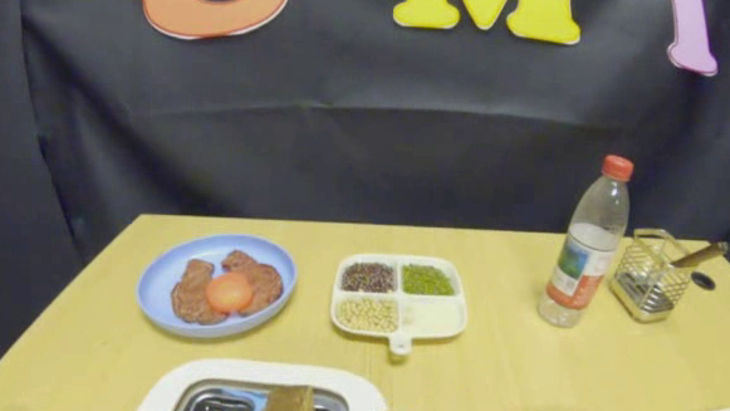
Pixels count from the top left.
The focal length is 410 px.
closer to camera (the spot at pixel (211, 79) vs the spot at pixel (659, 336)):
The spot at pixel (659, 336)
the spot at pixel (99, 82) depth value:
597 mm
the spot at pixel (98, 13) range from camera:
541 mm
